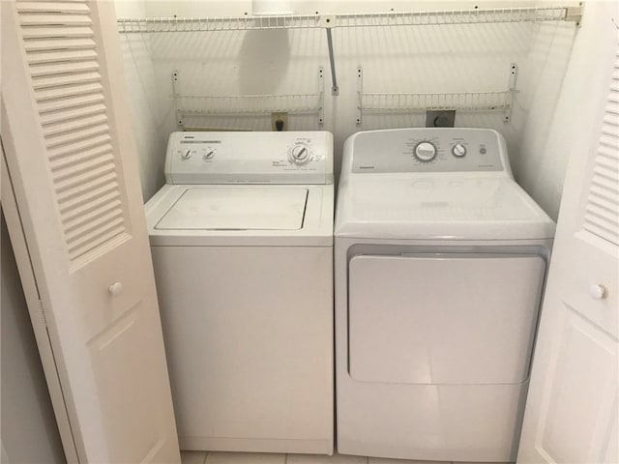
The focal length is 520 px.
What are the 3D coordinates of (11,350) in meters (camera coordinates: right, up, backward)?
(-0.70, -0.28, -1.22)

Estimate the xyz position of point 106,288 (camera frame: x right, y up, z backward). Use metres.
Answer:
(-0.52, -0.14, -1.32)

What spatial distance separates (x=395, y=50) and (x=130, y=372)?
1.54m

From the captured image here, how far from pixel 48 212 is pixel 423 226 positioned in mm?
973

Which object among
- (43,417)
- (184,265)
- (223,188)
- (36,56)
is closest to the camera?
(36,56)

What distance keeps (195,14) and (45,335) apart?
4.59ft

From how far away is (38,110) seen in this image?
3.54 ft

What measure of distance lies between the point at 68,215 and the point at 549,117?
1.61 m

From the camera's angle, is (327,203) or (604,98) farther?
(327,203)

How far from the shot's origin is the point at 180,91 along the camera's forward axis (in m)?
2.20

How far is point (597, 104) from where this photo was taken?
4.11 ft

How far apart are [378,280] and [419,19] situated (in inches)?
43.1

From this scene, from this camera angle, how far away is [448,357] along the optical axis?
167cm

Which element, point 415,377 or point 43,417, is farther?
point 415,377

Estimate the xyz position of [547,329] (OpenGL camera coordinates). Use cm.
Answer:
(69, -28, -150)

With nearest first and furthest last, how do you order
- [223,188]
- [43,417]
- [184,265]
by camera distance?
[43,417]
[184,265]
[223,188]

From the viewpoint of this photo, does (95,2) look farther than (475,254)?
No

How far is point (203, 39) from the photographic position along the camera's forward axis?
6.93 ft

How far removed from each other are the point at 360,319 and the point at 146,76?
1291 mm

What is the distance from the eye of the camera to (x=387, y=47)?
2088 mm

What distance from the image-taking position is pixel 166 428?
1.72 meters

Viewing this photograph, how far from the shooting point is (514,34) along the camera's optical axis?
203 cm

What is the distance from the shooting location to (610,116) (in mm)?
1217
